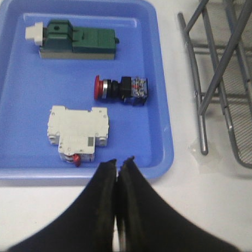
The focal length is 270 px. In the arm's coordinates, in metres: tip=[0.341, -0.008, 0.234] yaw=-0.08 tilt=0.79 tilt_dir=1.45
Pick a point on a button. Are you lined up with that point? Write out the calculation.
Button: at (121, 88)
Spot straight below the gripper: (98, 226)
Offset right in the picture ≈ 0.024 m
Offset up in the picture ≈ 0.179 m
Picture right, in the arm's axes = (cos(yaw), sin(yaw)) = (cos(-0.08), sin(-0.08)) = (0.997, -0.080)
Picture up, in the arm's axes = (-sin(yaw), cos(yaw)) = (0.080, 0.997)
Move = offset right · picture right + offset up · picture up = 0.024 · (0.997, -0.080) + 0.179 · (0.080, 0.997) = (0.038, 0.177) m
Target = tip + move = (0.341, -0.008) + (0.038, 0.177) = (0.379, 0.169) m
Distance to move = √(0.038² + 0.177²) = 0.181 m
Lined up (within 0.02 m)? 0.181 ≥ 0.02, so no
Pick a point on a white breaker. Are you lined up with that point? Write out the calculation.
White breaker: at (80, 134)
Spot straight below the gripper: (98, 226)
Offset right in the picture ≈ -0.028 m
Offset up in the picture ≈ 0.102 m
Picture right, in the arm's axes = (cos(yaw), sin(yaw)) = (cos(-0.08), sin(-0.08)) = (0.997, -0.080)
Picture up, in the arm's axes = (-sin(yaw), cos(yaw)) = (0.080, 0.997)
Move = offset right · picture right + offset up · picture up = -0.028 · (0.997, -0.080) + 0.102 · (0.080, 0.997) = (-0.020, 0.104) m
Target = tip + move = (0.341, -0.008) + (-0.020, 0.104) = (0.321, 0.096) m
Distance to move = √((-0.020)² + 0.104²) = 0.106 m
Lined up (within 0.02 m)? 0.106 ≥ 0.02, so no
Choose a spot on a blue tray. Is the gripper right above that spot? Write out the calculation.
Blue tray: at (6, 96)
Spot straight below the gripper: (98, 226)
Offset right in the picture ≈ -0.137 m
Offset up in the picture ≈ 0.165 m
Picture right, in the arm's axes = (cos(yaw), sin(yaw)) = (cos(-0.08), sin(-0.08)) = (0.997, -0.080)
Picture up, in the arm's axes = (-sin(yaw), cos(yaw)) = (0.080, 0.997)
Move = offset right · picture right + offset up · picture up = -0.137 · (0.997, -0.080) + 0.165 · (0.080, 0.997) = (-0.123, 0.175) m
Target = tip + move = (0.341, -0.008) + (-0.123, 0.175) = (0.218, 0.167) m
Distance to move = √((-0.123)² + 0.175²) = 0.214 m
Lined up (within 0.02 m)? 0.214 ≥ 0.02, so no
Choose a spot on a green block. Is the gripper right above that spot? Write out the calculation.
Green block: at (80, 38)
Spot straight below the gripper: (98, 226)
Offset right in the picture ≈ -0.041 m
Offset up in the picture ≈ 0.263 m
Picture right, in the arm's axes = (cos(yaw), sin(yaw)) = (cos(-0.08), sin(-0.08)) = (0.997, -0.080)
Picture up, in the arm's axes = (-sin(yaw), cos(yaw)) = (0.080, 0.997)
Move = offset right · picture right + offset up · picture up = -0.041 · (0.997, -0.080) + 0.263 · (0.080, 0.997) = (-0.020, 0.265) m
Target = tip + move = (0.341, -0.008) + (-0.020, 0.265) = (0.321, 0.257) m
Distance to move = √((-0.020)² + 0.265²) = 0.266 m
Lined up (within 0.02 m)? 0.266 ≥ 0.02, so no
